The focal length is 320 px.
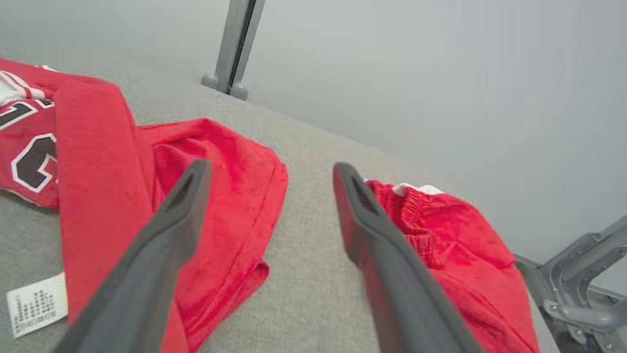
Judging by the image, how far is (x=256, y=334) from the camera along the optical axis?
0.204 m

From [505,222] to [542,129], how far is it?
263mm

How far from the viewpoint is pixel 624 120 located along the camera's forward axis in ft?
2.209

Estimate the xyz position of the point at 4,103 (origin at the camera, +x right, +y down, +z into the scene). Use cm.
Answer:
(-21.5, -5.0, 18.8)

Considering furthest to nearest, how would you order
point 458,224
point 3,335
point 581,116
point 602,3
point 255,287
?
point 581,116
point 602,3
point 458,224
point 255,287
point 3,335

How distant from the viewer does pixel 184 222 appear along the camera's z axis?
0.079 meters

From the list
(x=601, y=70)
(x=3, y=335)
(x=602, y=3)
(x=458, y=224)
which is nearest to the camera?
(x=3, y=335)

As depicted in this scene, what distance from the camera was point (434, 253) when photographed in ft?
0.854

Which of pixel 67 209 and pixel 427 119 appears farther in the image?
pixel 427 119

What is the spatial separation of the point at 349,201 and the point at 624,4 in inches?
30.19

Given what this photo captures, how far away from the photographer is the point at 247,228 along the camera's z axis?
232 millimetres

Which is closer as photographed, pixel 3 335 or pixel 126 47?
pixel 3 335

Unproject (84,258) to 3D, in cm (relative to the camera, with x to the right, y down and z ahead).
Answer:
(-12.9, 4.7, 16.5)

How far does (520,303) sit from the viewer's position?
0.281m

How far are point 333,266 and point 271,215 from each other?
67 mm

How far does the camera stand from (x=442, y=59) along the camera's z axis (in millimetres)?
636

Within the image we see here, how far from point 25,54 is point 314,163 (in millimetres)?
359

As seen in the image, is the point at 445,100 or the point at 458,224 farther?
the point at 445,100

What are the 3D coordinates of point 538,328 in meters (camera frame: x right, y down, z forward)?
(0.226, 0.154, 0.348)

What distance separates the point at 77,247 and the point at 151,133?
0.098 meters

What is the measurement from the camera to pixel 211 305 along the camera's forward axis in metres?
0.190

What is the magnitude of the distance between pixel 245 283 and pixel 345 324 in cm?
7.9

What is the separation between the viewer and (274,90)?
70.2cm
